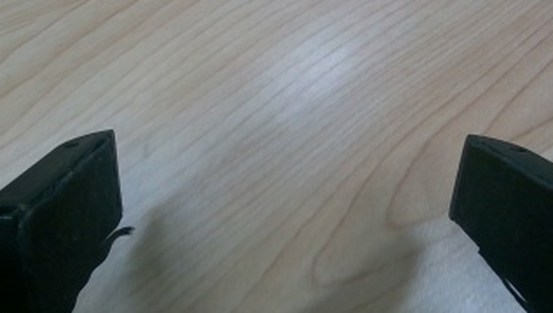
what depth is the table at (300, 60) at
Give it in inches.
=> 5.3
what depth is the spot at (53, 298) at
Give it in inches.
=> 2.6
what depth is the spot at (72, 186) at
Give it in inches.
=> 2.8
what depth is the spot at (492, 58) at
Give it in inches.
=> 5.6
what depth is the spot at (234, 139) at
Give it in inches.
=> 4.7
